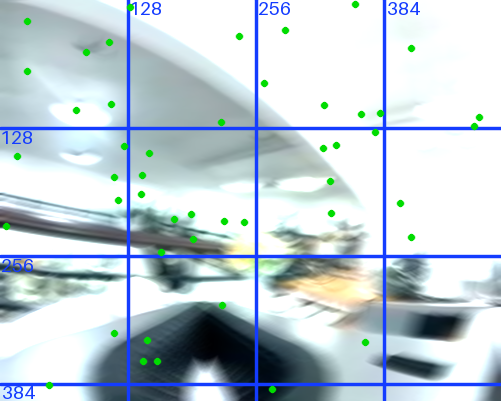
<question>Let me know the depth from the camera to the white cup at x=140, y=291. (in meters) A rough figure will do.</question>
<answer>0.4</answer>
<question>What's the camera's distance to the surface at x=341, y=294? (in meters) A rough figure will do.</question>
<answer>1.3</answer>
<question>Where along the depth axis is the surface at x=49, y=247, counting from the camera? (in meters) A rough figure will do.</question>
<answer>3.4</answer>
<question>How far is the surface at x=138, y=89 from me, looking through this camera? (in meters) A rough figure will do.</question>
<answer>2.8</answer>
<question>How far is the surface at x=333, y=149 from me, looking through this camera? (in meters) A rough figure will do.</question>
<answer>2.5</answer>
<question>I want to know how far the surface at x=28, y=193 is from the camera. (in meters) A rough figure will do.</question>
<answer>3.0</answer>
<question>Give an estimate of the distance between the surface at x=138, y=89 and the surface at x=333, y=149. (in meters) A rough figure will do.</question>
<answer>3.2</answer>
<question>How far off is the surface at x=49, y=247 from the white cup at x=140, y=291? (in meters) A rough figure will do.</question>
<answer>6.0</answer>
